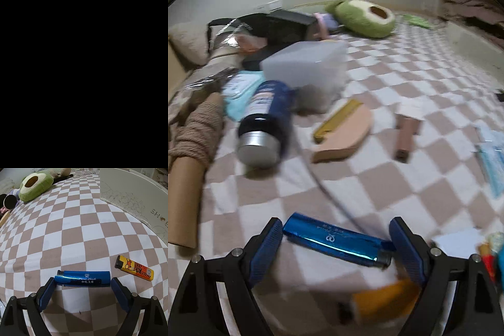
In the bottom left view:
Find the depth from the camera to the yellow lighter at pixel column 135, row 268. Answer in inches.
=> 4.1
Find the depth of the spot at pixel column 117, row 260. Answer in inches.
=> 4.5
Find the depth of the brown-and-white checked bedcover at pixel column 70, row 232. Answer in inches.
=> 5.8
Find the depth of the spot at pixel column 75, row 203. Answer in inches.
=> 7.5
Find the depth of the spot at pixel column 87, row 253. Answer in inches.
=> 5.1
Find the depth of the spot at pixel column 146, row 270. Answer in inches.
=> 4.0
